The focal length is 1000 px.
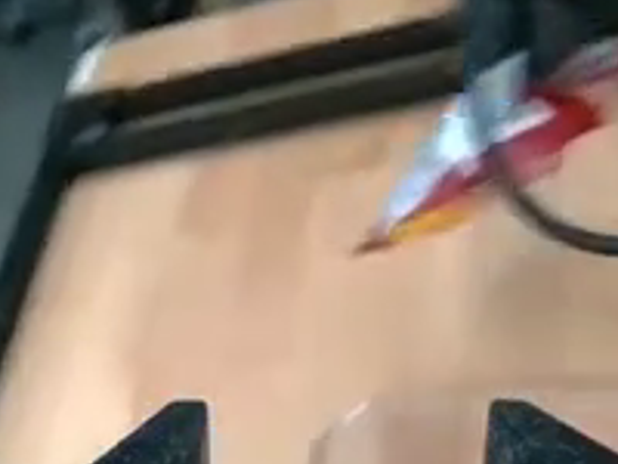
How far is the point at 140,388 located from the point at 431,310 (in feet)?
0.558

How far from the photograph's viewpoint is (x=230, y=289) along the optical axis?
1.965 feet

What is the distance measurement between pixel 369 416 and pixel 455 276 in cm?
9.6

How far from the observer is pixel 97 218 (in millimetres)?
691

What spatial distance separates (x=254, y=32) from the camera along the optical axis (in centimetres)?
78.4

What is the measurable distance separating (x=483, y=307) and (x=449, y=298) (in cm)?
2.0

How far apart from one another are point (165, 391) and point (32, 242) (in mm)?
181

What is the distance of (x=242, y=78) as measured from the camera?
0.724 metres

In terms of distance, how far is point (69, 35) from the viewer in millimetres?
2741

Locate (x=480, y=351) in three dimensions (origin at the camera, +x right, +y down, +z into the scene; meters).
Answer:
(0.085, 0.060, 0.509)

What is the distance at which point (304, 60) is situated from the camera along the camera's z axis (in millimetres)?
711

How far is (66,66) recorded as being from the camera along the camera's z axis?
2610mm

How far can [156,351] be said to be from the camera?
582mm

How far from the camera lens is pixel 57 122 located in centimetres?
75.6

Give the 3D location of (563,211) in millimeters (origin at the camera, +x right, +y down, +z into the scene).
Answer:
(138, -11, 558)

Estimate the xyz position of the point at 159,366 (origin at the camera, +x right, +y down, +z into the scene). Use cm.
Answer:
(-8.8, 7.8, 57.3)
